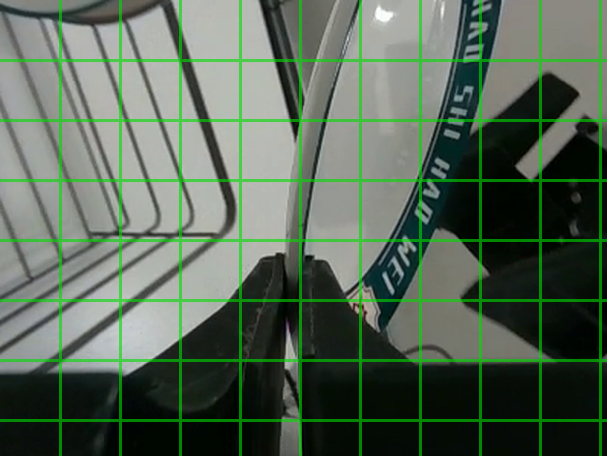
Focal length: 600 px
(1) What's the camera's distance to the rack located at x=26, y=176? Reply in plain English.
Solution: The distance from the camera to the rack located at x=26, y=176 is 43.4 cm.
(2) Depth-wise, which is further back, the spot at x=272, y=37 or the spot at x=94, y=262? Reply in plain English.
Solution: For the spot at x=272, y=37 versus the spot at x=94, y=262, the deeper object is the spot at x=272, y=37.
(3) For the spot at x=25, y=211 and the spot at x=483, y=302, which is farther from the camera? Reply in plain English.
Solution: In this photo, of the spot at x=25, y=211 and the spot at x=483, y=302, the more distant one is the spot at x=25, y=211.
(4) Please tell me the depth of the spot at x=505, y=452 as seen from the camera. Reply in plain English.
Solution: The z-distance from the camera to the spot at x=505, y=452 is 3.1 cm.
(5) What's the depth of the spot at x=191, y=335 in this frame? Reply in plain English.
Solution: The spot at x=191, y=335 has a depth from the camera of 9.4 cm.
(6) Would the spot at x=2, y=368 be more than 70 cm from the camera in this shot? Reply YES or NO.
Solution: NO
